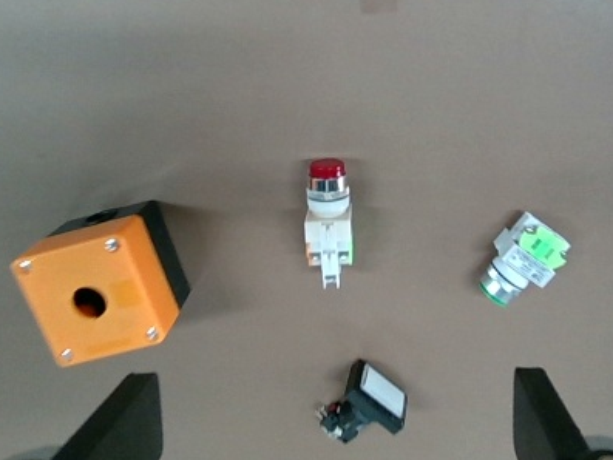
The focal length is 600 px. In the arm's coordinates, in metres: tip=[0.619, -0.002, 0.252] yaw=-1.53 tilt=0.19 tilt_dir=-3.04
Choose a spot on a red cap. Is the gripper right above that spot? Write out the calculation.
Red cap: at (323, 167)
Going straight down, the gripper lands at: (358, 146)
Error right in the image: about -0.022 m
Error up in the image: about -0.007 m
Image right, in the arm's axes = (cos(yaw), sin(yaw)) = (cos(-1.53), sin(-1.53)) = (0.041, -0.999)
Image up, in the arm's axes = (-sin(yaw), cos(yaw)) = (0.999, 0.041)
Move = error right * image right + error up * image up = -0.022 * (0.041, -0.999) + (-0.007) * (0.999, 0.041) = (-0.008, 0.022) m
Target = tip + move = (0.619, -0.002) + (-0.008, 0.022) = (0.611, 0.020) m
Distance to move = sqrt((-0.008)^2 + 0.022^2) = 0.023 m
Lined up (within 0.02 m)? 0.023 >= 0.02, so no
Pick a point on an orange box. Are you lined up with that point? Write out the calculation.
Orange box: at (104, 283)
Going straight down, the gripper lands at: (358, 146)
Error right in the image: about -0.157 m
Error up in the image: about -0.067 m
Image right, in the arm's axes = (cos(yaw), sin(yaw)) = (cos(-1.53), sin(-1.53)) = (0.041, -0.999)
Image up, in the arm's axes = (-sin(yaw), cos(yaw)) = (0.999, 0.041)
Move = error right * image right + error up * image up = -0.157 * (0.041, -0.999) + (-0.067) * (0.999, 0.041) = (-0.073, 0.154) m
Target = tip + move = (0.619, -0.002) + (-0.073, 0.154) = (0.546, 0.152) m
Distance to move = sqrt((-0.073)^2 + 0.154^2) = 0.170 m
Lined up (within 0.02 m)? 0.170 >= 0.02, so no
